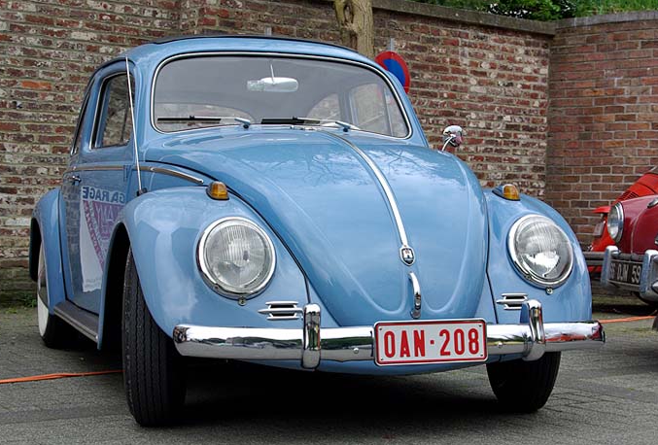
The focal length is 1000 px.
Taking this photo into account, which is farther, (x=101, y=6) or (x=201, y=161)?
(x=101, y=6)

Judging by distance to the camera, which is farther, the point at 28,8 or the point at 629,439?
the point at 28,8

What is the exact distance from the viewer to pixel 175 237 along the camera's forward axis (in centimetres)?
369

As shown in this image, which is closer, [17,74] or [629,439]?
[629,439]

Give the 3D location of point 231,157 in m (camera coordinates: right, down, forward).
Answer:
(-0.40, -0.26, 4.11)

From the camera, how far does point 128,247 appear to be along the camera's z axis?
4271mm

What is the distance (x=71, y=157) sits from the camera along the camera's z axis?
6111 mm

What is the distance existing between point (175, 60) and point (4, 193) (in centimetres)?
393

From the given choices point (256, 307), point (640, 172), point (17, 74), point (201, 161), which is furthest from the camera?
point (640, 172)

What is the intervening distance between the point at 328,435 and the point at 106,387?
155 centimetres

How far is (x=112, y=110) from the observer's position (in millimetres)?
5562

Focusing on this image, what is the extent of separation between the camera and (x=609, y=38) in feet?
36.4

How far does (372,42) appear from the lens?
9132mm

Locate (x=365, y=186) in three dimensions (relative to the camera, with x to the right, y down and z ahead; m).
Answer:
(0.14, -0.14, 3.94)

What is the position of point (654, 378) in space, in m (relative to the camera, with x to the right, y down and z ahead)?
(1.71, 0.82, 5.27)

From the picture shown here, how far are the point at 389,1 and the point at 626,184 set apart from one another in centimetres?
332

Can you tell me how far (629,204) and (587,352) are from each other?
941 millimetres

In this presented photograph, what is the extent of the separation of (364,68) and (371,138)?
61 cm

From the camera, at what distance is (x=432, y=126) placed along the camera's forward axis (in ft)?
34.9

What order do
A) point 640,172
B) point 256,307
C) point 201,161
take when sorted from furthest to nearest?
point 640,172
point 201,161
point 256,307

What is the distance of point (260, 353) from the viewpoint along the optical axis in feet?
11.4

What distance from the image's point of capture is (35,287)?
8.66 metres

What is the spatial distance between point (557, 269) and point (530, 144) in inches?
306
